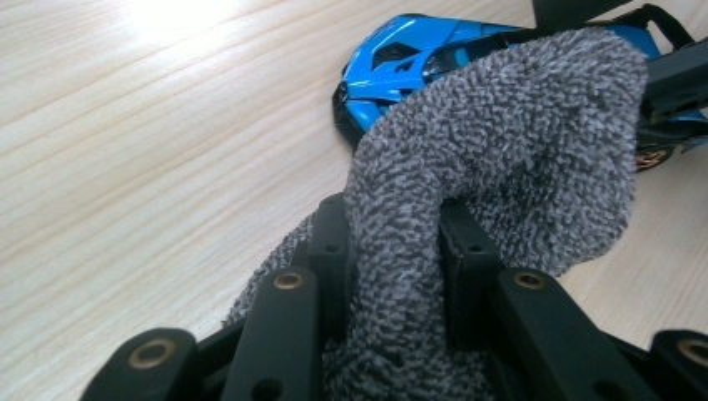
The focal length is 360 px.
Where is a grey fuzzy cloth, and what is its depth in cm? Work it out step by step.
Position in the image: (510, 137)
Opposite edges: (344, 198), (619, 233)
Size in pixels = √((619 − 344)² + (233 − 198)²) = 277 px
Physical size ≈ 6.2 cm
Depth = focal length × physical size ÷ size in pixels = 360 × 6.2 ÷ 277 = 8.1 cm
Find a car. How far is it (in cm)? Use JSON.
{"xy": [421, 45], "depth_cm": 14.2}
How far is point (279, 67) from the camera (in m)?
0.157
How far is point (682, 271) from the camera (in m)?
0.142
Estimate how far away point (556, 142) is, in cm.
7.5
